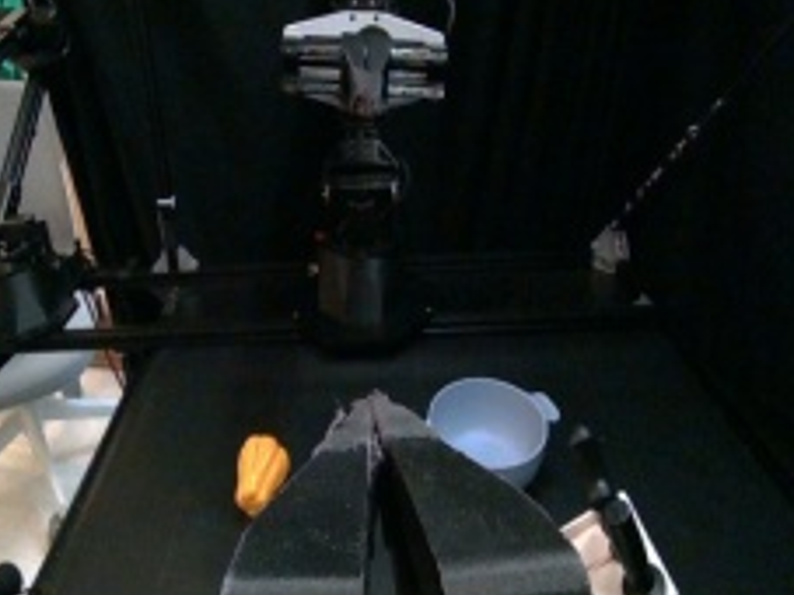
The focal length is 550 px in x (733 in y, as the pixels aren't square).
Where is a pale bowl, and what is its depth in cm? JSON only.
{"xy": [487, 428], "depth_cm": 61.3}
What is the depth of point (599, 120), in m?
0.843
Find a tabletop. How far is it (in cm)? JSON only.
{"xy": [197, 579], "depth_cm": 49.2}
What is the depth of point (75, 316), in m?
0.904
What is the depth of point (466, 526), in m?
0.083
